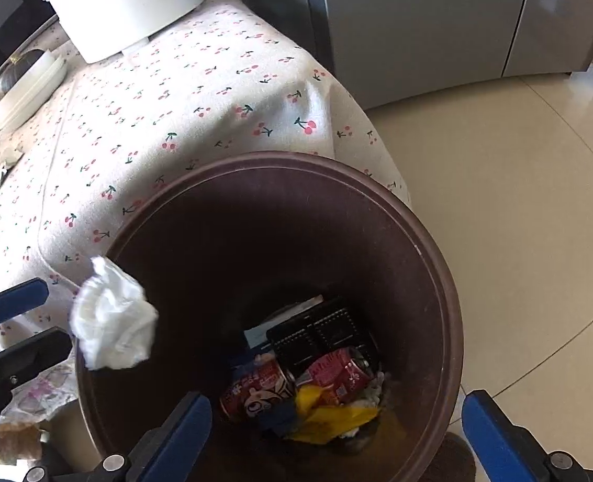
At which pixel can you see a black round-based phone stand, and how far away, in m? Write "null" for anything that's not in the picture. null
Find a yellow wrapper and give the pixel. Write "null" for anything that's not in the picture. (x=335, y=417)
Point to the crumpled white tissue, then give the depth in m. Write "null" for anything that's not in the picture. (x=112, y=324), 0.178 metres
Find a brown trash bin and give the pixel. Write "null" for anything that's not in the picture. (x=440, y=271)
The spot at pixel (x=436, y=39): less than 0.19 metres from camera? Return a boolean. false
